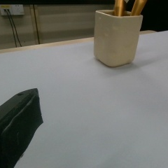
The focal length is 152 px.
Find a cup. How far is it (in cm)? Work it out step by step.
Location: (117, 37)
Edge pixels: (112, 67), (118, 17)
Apparent span = sqrt((118 - 112)^2 + (67 - 17)^2) = 50 px
True span: about 10.2 cm
Distance = focal length * true span / apparent span = 152 * 10.2 / 50 = 31.0 cm
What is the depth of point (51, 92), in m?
0.254
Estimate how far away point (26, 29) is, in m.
1.340
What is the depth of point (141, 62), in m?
0.376
